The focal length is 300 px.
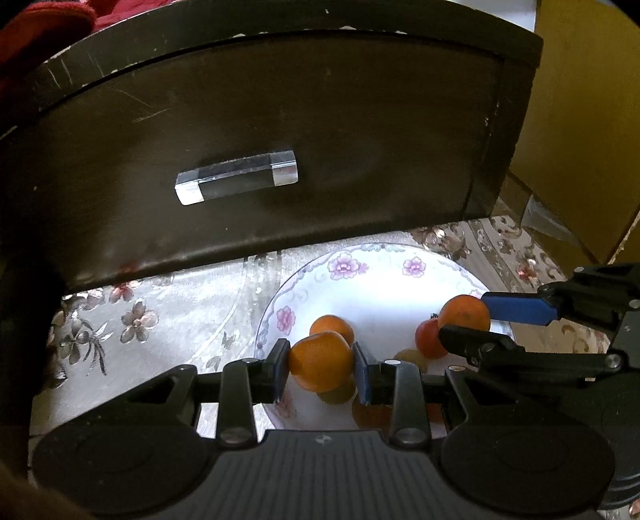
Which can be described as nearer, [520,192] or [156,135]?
[156,135]

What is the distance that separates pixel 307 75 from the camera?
0.165 m

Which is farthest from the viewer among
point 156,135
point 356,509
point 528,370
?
point 156,135

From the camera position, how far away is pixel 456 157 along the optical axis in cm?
24.0

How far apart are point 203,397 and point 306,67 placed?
194mm

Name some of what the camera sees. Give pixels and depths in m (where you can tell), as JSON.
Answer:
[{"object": "orange", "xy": [317, 362], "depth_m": 0.130}, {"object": "white plate", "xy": [376, 275], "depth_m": 0.242}, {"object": "clear bar handle", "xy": [236, 182]}, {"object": "red tomato", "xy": [428, 340], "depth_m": 0.190}, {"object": "yellow-brown wooden panel", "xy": [579, 119]}]

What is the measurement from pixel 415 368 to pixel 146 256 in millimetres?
252

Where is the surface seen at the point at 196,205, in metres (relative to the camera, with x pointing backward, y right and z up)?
(-0.222, -0.102, 0.058)

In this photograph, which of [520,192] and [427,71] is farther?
[520,192]

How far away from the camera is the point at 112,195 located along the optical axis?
190 mm

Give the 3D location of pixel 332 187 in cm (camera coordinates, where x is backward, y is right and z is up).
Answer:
(-24.1, 0.9, 7.5)

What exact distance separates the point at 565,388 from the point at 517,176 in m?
0.860

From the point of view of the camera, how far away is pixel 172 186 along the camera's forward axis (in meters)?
0.203

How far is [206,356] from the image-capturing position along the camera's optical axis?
21.6 cm

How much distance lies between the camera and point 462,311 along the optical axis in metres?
0.164

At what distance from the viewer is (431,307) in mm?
227

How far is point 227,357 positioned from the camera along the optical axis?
0.215 metres

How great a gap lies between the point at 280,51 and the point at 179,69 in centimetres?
6.6
